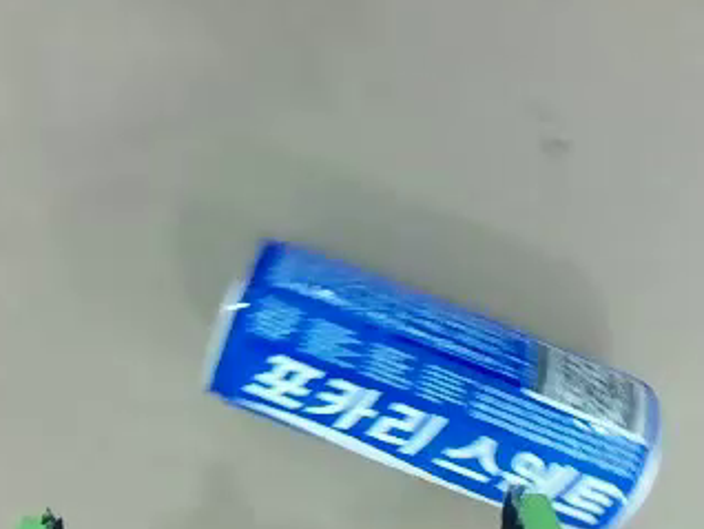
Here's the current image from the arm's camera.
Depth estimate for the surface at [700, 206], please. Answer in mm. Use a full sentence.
The surface at [700, 206] has a depth from the camera of 273 millimeters.
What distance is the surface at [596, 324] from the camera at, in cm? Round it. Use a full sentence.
Along the camera's viewing axis, the surface at [596, 324] is 27 centimeters out.
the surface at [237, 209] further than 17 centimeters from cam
yes
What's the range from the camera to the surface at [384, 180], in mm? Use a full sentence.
In camera coordinates, the surface at [384, 180] has a depth of 269 millimeters.
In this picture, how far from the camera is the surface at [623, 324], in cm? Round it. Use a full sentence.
The camera sees the surface at [623, 324] at a depth of 27 centimeters.
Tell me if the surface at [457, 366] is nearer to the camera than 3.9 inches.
no
